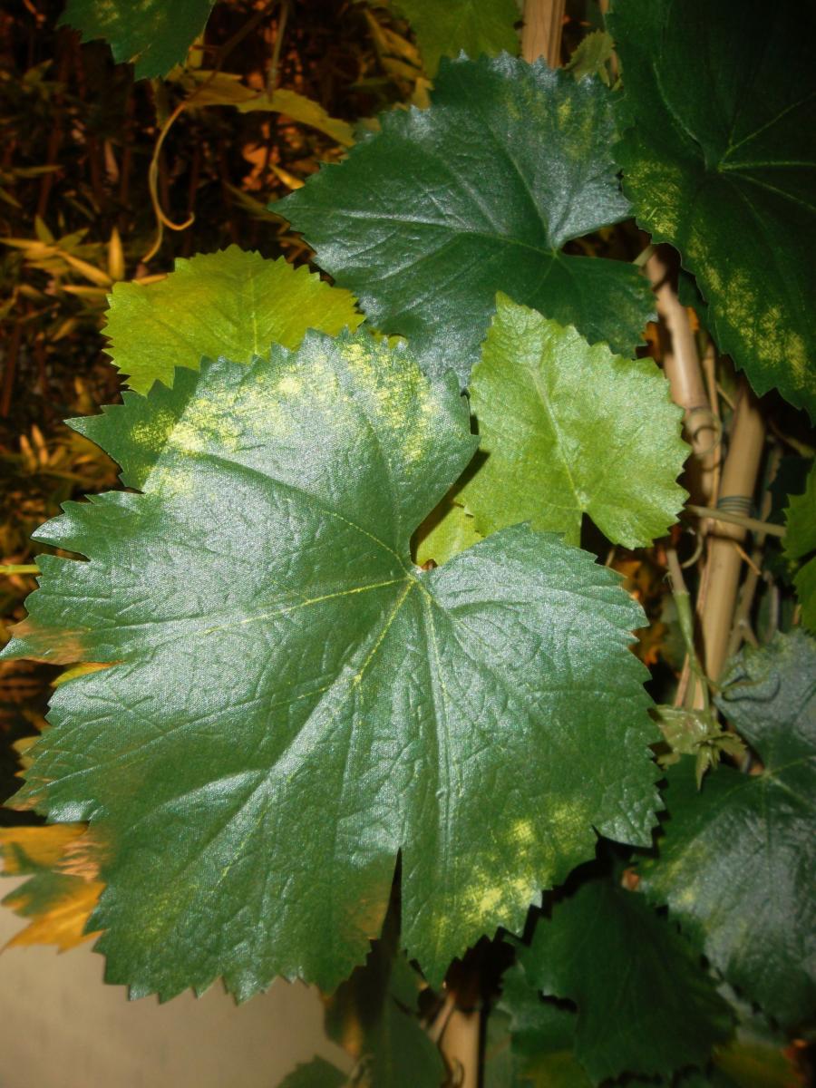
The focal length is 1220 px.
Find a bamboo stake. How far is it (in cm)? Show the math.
Location: (730, 533)
Edge pixels: (695, 701), (745, 383)
Size in the image = √((745 − 695)² + (701 − 383)²) = 322 px
Physical size ≈ 13.4 cm
Depth = focal length × physical size / size in the image = 1220 × 13.4 / 322 = 50.8 cm
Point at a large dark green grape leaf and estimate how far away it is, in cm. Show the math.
Location: (477, 211)
Edge pixels: (304, 234), (620, 195)
Size in the image = √((620 − 304)² + (234 − 195)²) = 318 px
Physical size ≈ 11.2 cm
Depth = focal length × physical size / size in the image = 1220 × 11.2 / 318 = 43.0 cm
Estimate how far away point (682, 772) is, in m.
0.471
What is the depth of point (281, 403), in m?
0.371
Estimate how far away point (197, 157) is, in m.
0.646
